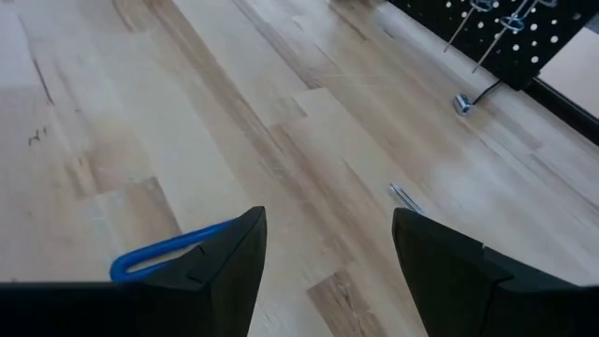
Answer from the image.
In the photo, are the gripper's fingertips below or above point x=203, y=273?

The gripper's fingertips appear above point x=203, y=273 in the photo.

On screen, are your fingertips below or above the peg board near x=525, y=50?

The fingertips appear below the peg board near x=525, y=50 in the image.

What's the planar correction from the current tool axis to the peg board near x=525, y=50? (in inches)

Shift 9.9 inches to the right and 2.5 inches up.

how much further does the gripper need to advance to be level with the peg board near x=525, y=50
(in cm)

Approximately 28.8 centimeters.

